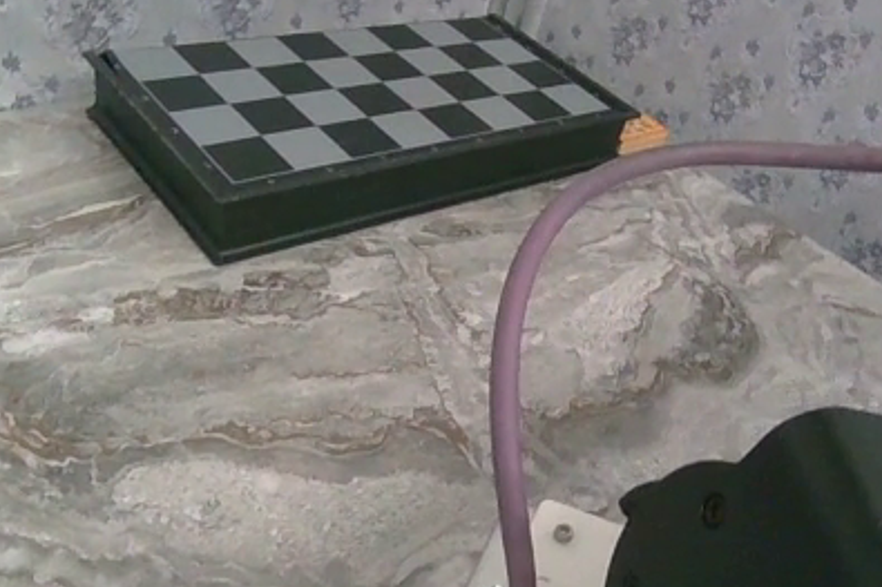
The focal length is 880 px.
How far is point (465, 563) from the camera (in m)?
0.387
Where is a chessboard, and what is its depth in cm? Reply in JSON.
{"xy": [284, 139], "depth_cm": 53.2}
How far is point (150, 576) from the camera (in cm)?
34.7
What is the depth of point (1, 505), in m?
0.355
